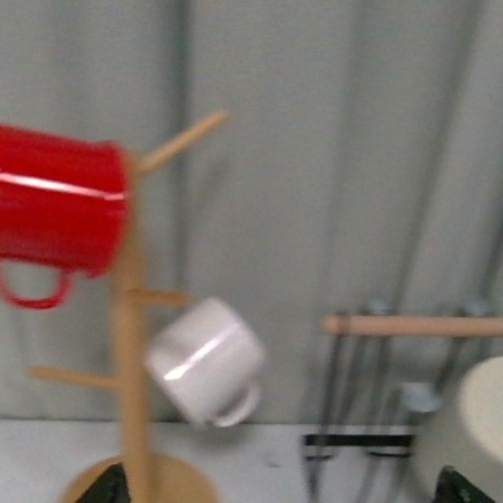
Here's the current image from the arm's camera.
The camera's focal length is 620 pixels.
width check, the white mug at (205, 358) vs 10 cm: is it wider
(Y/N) N.
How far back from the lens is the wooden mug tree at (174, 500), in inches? 19.1 in.
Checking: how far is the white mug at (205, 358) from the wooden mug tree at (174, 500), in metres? 0.145 m.
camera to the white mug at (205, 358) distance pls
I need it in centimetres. 40.0 cm.
